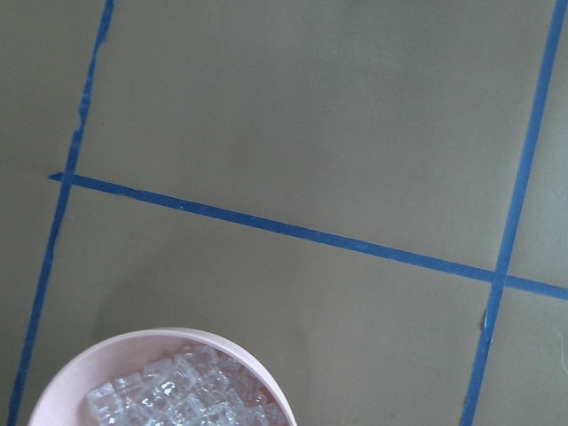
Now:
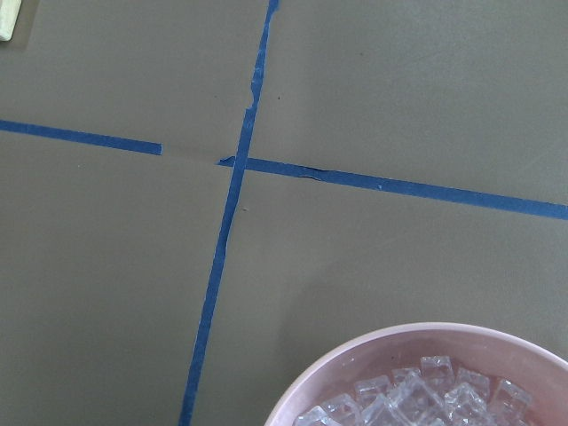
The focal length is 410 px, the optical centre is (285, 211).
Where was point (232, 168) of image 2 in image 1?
[60, 182]
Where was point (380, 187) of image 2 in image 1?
[181, 207]
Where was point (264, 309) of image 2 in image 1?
[85, 303]
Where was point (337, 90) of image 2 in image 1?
[152, 122]
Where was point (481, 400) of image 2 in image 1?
[226, 378]
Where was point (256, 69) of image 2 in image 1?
[84, 95]
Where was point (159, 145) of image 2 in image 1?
out of view
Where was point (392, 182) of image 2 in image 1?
[192, 204]
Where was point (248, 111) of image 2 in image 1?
[75, 132]
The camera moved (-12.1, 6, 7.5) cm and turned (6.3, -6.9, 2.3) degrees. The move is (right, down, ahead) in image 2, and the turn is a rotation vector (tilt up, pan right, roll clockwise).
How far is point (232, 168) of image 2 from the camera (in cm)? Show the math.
Same point in image 1: (60, 182)
Lens distortion: small
Without the rotation = (60, 182) rotated by (-6.3, 6.9, -2.3) degrees = (121, 235)
Shift in x = 121 − 232 = -111 px
Pixels from centre = 121 − 285 = -164 px
Depth = (focal length × move right − pixels from centre × move ahead) / shift = (410 × (-12.1) − (-164) × 7.5) / (-111) = (-4961 − (-1230)) / (-111) = -3731 / (-111) = 33.6 cm
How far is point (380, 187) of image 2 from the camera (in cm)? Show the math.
Same point in image 1: (181, 207)
Lens distortion: small
Without the rotation = (181, 207) rotated by (-6.3, 6.9, -2.3) degrees = (233, 255)
Shift in x = 233 − 380 = -147 px
Pixels from centre = 233 − 285 = -52 px
Depth = (focal length × move right − pixels from centre × move ahead) / shift = (410 × (-12.1) − (-52) × 7.5) / (-147) = (-4961 − (-390)) / (-147) = -4571 / (-147) = 31.1 cm
